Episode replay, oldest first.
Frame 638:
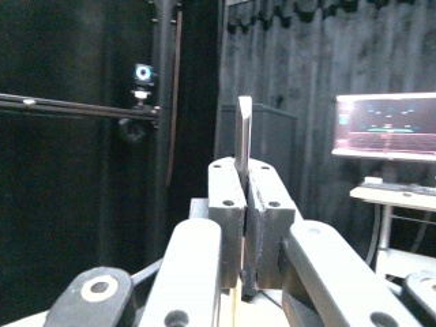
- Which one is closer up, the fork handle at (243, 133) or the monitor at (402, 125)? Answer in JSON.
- {"estimate": "fork handle"}
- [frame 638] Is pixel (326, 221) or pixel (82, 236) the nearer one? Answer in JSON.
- {"estimate": "pixel (82, 236)"}
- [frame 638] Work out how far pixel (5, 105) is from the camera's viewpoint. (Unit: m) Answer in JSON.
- {"estimate_m": 0.94}
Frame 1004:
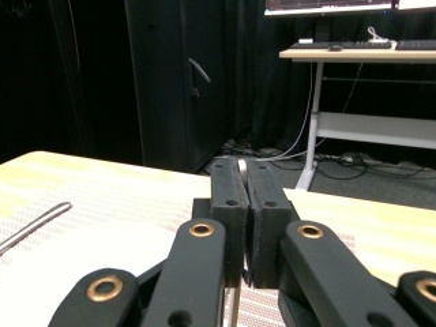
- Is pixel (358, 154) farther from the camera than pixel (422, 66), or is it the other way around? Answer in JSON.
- {"estimate": "pixel (358, 154)"}
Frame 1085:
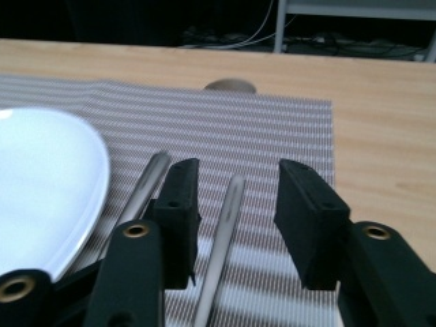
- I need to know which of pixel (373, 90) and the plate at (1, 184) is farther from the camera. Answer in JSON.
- {"estimate": "pixel (373, 90)"}
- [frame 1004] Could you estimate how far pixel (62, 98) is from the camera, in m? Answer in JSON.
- {"estimate_m": 1.39}
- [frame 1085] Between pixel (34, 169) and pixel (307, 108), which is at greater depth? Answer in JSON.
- {"estimate": "pixel (307, 108)"}
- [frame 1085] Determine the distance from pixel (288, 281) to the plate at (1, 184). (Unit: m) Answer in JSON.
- {"estimate_m": 0.19}
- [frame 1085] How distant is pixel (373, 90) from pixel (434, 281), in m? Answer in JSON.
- {"estimate_m": 0.24}
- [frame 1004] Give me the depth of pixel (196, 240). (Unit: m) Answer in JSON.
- {"estimate_m": 0.07}
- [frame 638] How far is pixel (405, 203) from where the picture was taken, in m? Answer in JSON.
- {"estimate_m": 1.24}
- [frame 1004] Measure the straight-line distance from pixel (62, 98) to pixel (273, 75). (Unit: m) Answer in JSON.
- {"estimate_m": 1.23}
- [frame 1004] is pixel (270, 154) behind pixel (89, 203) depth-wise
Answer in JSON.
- {"estimate": true}
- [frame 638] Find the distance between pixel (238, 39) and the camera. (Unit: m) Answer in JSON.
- {"estimate_m": 2.31}
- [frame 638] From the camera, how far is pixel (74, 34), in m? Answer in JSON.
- {"estimate_m": 1.14}
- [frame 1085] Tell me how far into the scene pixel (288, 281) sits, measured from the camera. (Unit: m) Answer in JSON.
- {"estimate_m": 0.15}
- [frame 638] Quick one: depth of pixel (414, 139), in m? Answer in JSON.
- {"estimate_m": 1.56}
